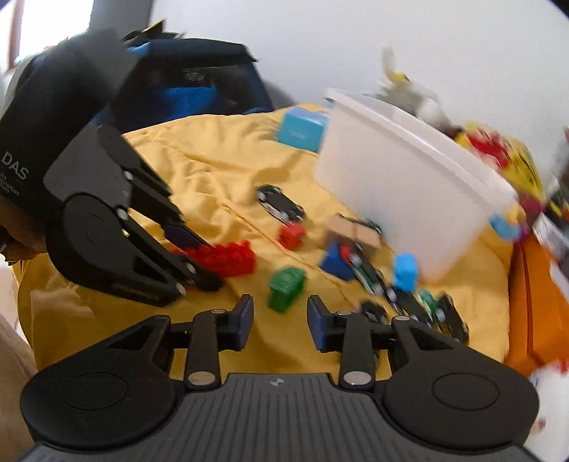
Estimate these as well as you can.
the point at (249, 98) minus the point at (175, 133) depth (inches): 20
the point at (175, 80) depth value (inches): 26
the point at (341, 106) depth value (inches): 12
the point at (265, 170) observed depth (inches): 13
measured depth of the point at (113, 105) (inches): 17
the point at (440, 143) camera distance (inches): 14
